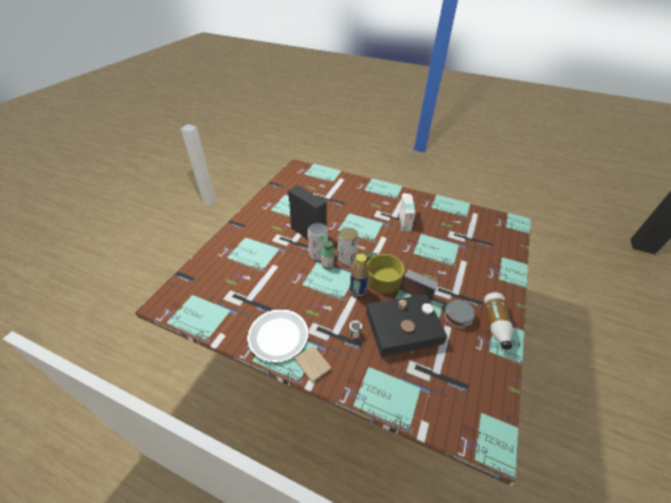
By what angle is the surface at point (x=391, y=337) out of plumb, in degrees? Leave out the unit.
90
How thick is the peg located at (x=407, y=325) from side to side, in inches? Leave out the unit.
1.5
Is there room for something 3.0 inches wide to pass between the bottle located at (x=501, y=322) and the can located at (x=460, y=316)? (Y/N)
N
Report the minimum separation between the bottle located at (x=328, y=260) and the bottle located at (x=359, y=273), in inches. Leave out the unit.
4.0
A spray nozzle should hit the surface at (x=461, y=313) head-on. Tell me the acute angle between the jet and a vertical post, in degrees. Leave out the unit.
2
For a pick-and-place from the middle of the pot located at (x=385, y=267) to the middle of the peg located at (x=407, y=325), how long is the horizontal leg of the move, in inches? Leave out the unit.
8.6
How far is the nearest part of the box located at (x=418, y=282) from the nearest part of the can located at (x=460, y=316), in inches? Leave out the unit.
1.9
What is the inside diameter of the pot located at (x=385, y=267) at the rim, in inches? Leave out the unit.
4.5
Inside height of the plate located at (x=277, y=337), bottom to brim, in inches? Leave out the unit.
0.4
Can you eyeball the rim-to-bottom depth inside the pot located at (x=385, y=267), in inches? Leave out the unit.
2.2
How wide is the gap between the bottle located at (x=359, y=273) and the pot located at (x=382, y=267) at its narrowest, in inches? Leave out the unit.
0.6
